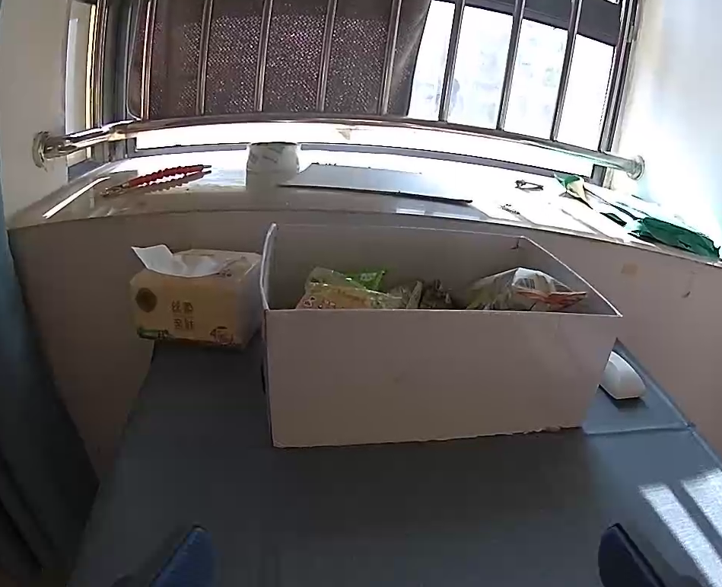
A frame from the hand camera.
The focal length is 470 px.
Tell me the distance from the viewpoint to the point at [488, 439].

Its depth is about 14.7 in.

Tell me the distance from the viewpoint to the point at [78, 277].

Its depth is about 22.0 in.

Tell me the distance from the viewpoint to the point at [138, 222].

Its depth is about 21.4 in.

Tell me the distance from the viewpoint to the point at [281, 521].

Its depth is about 11.2 in.

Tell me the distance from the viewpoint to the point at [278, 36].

Its depth is about 33.9 in.

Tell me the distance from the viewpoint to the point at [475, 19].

Its depth is about 33.8 in.

